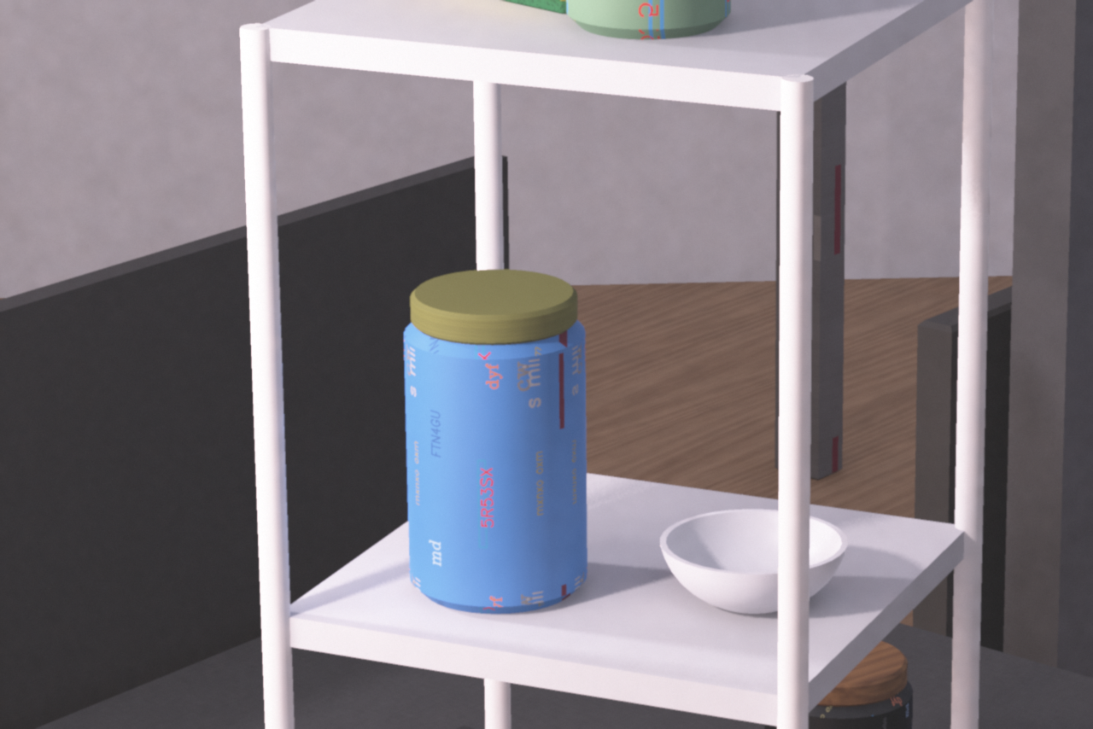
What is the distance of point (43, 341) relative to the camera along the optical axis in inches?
101.93

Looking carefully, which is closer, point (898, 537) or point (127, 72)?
point (898, 537)

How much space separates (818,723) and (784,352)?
623 mm

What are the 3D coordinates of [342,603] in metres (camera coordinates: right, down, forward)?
(-0.098, 0.115, 1.956)

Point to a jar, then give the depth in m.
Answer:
[496, 440], 1.906 m

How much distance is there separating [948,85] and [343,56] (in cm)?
378.8

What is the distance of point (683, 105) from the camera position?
5.559m

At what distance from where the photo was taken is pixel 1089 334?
3.228 metres

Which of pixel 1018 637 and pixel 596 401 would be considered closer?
pixel 1018 637

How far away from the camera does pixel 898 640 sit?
2720 mm

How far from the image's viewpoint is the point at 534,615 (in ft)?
6.358

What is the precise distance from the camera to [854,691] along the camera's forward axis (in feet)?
7.741

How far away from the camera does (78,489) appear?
263.9 cm

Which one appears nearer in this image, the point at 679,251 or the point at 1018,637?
the point at 1018,637

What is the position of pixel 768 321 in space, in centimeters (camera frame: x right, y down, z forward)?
(29.8, -5.8, 546.0)

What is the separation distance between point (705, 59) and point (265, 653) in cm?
37.6

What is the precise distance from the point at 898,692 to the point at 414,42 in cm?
70.4

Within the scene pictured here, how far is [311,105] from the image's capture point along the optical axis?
554.0 centimetres
